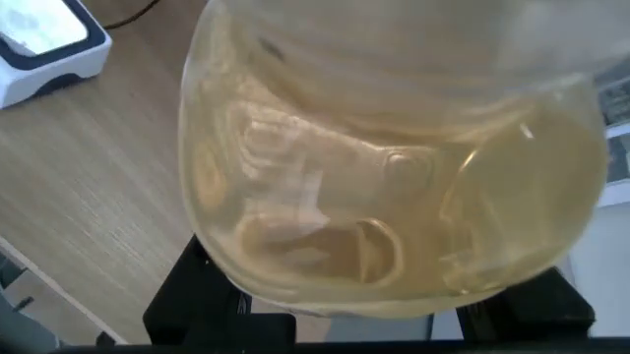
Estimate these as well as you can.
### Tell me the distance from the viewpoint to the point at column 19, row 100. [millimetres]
About 293 millimetres

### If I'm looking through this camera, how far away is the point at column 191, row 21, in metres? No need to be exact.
About 0.46 metres

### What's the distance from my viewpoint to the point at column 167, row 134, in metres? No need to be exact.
About 0.39 metres

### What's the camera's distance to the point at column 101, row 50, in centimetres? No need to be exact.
About 33 centimetres

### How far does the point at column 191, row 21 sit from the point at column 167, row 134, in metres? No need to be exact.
About 0.19 metres

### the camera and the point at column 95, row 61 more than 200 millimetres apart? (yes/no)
Yes

